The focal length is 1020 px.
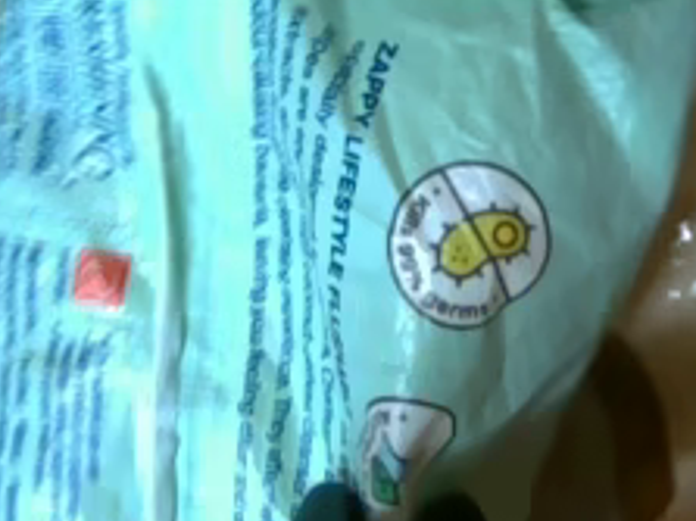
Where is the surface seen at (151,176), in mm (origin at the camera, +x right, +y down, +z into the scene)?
(-20, -9, 106)

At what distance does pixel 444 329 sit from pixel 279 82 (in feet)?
0.090

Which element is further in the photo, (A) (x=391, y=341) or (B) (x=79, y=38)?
(B) (x=79, y=38)

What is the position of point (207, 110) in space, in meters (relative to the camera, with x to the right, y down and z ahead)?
(-0.014, -0.015, 0.101)

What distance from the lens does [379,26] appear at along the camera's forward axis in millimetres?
90

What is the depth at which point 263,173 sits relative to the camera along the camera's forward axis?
0.316ft

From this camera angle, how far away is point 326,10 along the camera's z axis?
9.1cm

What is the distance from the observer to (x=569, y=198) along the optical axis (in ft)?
0.288

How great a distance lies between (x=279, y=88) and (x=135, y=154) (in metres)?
0.021

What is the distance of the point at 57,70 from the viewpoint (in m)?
0.113

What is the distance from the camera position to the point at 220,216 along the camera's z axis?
0.332 feet

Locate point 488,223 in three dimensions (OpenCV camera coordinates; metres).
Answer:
(0.012, -0.003, 0.087)

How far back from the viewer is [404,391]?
0.088 m

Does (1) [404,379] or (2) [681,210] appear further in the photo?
(2) [681,210]

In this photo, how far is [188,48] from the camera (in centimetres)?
10.1

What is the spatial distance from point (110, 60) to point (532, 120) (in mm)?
47

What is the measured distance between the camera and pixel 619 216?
89 millimetres
